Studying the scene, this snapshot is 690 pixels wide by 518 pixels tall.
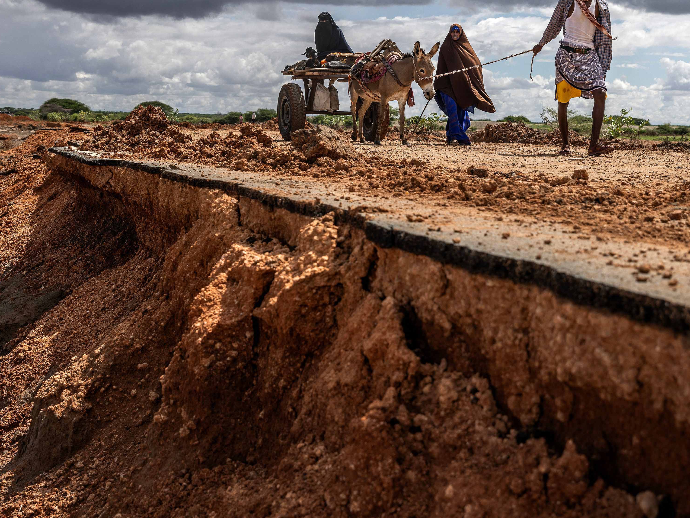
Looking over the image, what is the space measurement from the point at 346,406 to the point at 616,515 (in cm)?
100

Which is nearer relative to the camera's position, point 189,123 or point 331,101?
point 331,101

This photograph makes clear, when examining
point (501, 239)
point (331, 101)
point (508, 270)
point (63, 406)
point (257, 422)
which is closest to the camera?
point (508, 270)

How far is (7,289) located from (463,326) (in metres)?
7.17

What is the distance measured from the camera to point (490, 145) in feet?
35.7

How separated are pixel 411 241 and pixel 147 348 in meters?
2.13

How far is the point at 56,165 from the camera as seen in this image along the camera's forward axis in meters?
10.6

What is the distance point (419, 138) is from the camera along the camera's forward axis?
13.4 metres

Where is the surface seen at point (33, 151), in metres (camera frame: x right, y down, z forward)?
(-7.69, -2.64, 16.54)

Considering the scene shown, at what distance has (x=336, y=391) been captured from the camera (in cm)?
252

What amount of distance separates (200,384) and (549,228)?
1.66 metres

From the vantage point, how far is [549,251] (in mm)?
2252

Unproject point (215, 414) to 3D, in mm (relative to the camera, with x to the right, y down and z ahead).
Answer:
(-574, 686, 3069)

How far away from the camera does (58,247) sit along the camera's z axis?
812 centimetres

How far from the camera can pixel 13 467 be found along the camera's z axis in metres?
4.20

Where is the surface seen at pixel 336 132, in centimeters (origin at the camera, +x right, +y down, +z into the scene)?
(-16, -222, 1201)

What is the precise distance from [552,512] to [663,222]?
6.14 ft

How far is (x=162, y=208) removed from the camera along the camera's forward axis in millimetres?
5390

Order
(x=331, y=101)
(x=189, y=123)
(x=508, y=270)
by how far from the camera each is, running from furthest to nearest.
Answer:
(x=189, y=123)
(x=331, y=101)
(x=508, y=270)

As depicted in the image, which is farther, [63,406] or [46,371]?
[46,371]

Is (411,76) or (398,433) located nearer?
(398,433)

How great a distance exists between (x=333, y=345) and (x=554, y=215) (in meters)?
1.34

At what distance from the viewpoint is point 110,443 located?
363 centimetres
